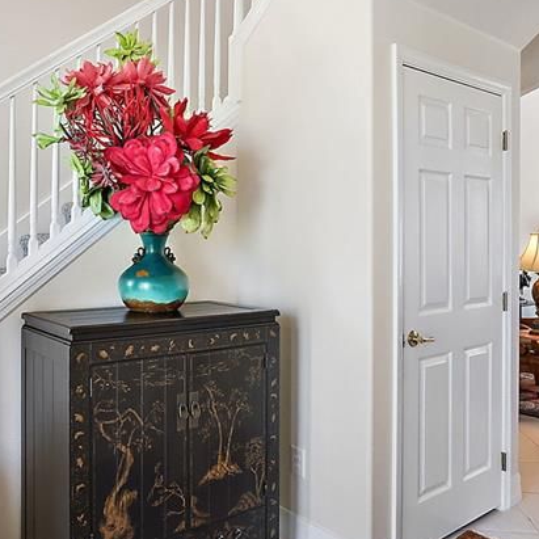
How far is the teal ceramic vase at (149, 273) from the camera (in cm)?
209.6
